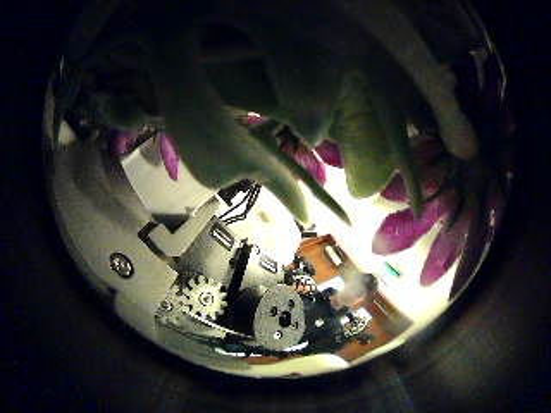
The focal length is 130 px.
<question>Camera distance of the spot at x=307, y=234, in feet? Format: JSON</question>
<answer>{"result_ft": 4.4}</answer>
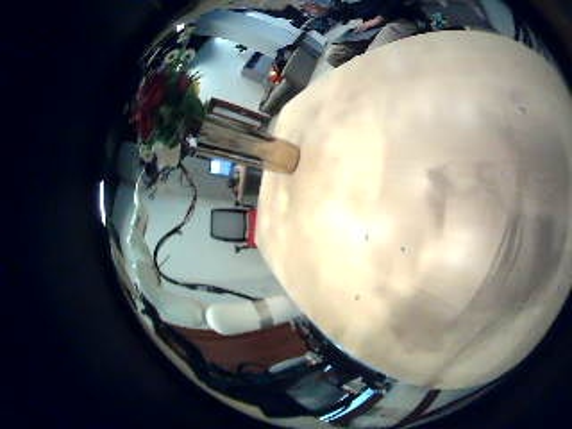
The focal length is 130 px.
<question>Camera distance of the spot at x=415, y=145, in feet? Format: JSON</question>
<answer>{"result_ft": 0.6}</answer>
